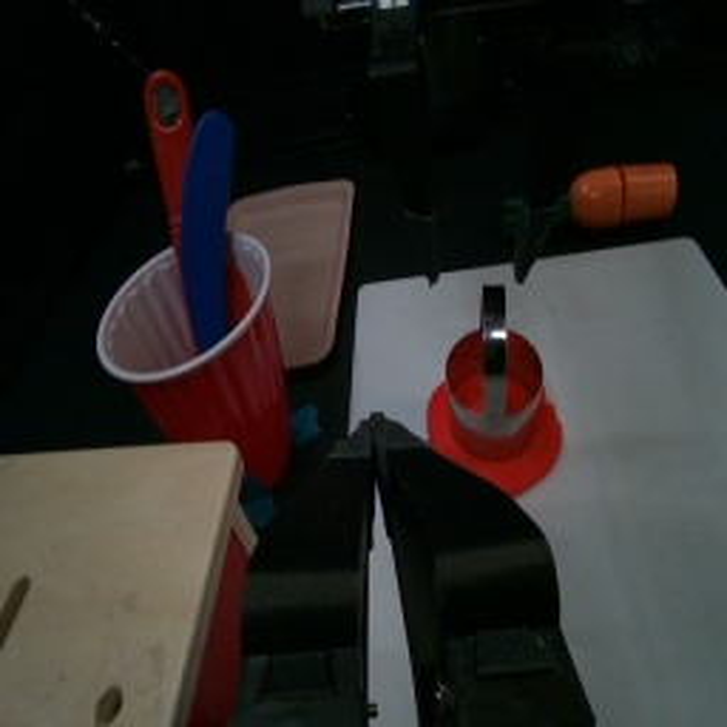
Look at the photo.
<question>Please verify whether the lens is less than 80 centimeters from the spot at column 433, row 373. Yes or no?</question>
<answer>yes</answer>
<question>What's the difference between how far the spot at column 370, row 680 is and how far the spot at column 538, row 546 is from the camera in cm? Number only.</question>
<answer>15.4</answer>
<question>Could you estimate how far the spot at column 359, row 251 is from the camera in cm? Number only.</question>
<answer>43.9</answer>
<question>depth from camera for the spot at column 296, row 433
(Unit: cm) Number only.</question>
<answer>32.5</answer>
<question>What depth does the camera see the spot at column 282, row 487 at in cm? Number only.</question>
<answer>30.1</answer>
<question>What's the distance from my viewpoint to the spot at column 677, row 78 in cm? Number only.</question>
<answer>49.5</answer>
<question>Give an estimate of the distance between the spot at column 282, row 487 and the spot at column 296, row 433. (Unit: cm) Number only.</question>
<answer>3.5</answer>
